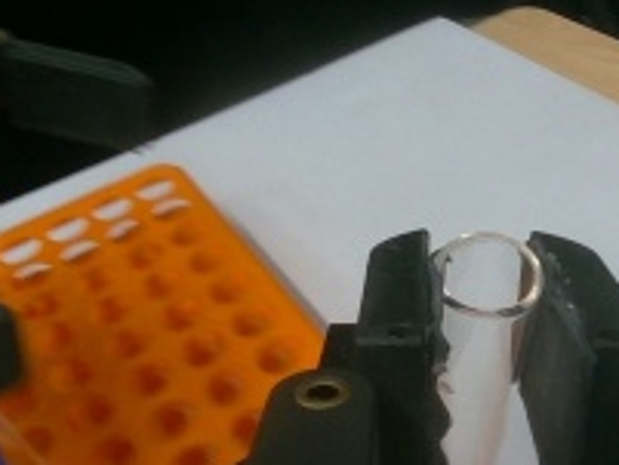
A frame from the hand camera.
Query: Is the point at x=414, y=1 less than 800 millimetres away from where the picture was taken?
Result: Nope
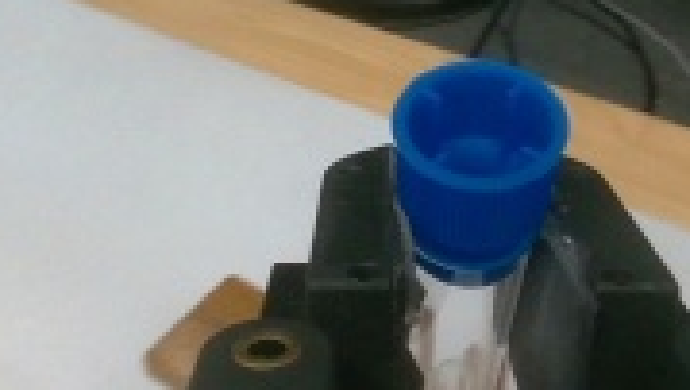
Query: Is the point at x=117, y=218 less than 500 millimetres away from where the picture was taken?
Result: Yep
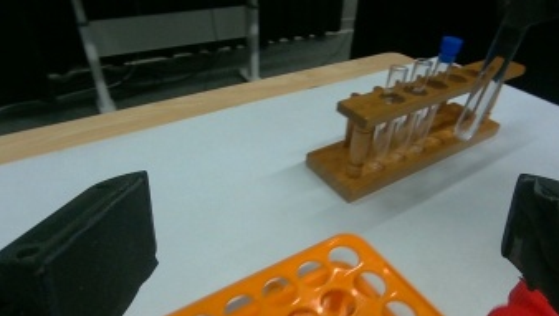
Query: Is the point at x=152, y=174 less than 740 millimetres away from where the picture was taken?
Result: Yep
